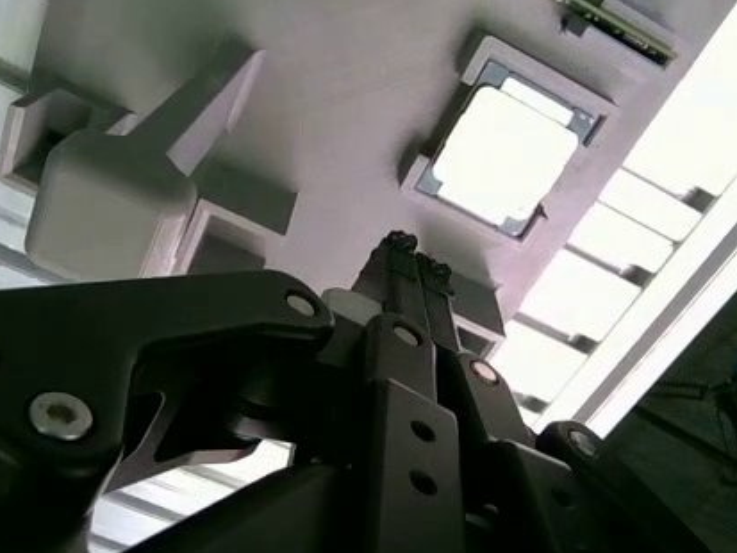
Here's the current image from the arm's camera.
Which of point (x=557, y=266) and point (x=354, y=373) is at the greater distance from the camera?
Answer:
Point (x=557, y=266)
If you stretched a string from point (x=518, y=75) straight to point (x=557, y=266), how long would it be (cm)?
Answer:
9.0 cm
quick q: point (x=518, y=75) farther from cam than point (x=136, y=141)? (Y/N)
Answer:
Y
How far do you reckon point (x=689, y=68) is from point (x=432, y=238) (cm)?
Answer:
11.3 cm
